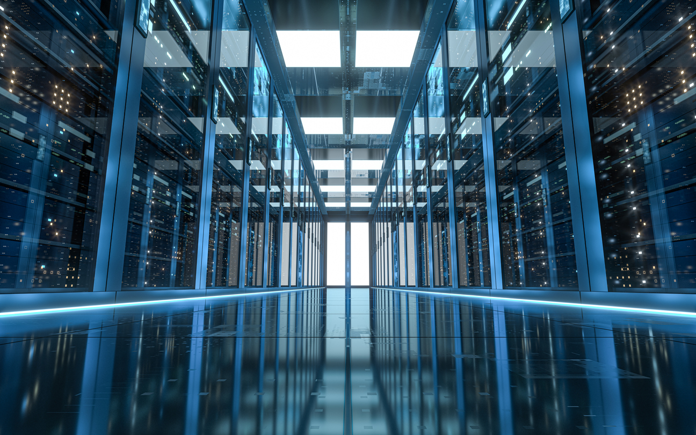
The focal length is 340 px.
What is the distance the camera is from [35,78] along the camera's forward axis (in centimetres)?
288

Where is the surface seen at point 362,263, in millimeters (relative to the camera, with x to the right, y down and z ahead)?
(1144, 3600, 26516)

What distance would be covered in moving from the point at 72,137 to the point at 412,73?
8.53m

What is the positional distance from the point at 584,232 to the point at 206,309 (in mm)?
3614

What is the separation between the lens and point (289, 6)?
8008 mm

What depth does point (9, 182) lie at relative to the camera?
2.64 metres

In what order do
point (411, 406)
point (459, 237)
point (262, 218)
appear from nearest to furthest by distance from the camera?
point (411, 406) → point (459, 237) → point (262, 218)

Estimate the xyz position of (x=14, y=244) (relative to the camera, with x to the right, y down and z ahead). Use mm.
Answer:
(-2659, 212, 2730)

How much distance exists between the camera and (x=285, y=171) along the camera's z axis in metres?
13.1

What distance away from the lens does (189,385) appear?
0.65 metres

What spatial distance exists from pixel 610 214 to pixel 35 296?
4.89 m

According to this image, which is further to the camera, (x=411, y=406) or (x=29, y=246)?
(x=29, y=246)

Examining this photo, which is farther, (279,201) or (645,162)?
(279,201)

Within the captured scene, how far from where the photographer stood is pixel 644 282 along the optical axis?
294 cm

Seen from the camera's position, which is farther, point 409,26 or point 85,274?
point 409,26

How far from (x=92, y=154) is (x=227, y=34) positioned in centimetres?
474

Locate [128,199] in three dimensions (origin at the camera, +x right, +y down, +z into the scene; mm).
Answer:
(-2354, -193, 3662)

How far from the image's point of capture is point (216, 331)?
148 centimetres

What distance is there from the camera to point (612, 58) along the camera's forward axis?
10.7ft

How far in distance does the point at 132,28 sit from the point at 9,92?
1709 mm

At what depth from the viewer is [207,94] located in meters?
5.96

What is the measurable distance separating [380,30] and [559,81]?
5.74 metres

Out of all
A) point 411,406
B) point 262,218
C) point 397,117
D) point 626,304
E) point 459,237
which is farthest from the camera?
point 397,117
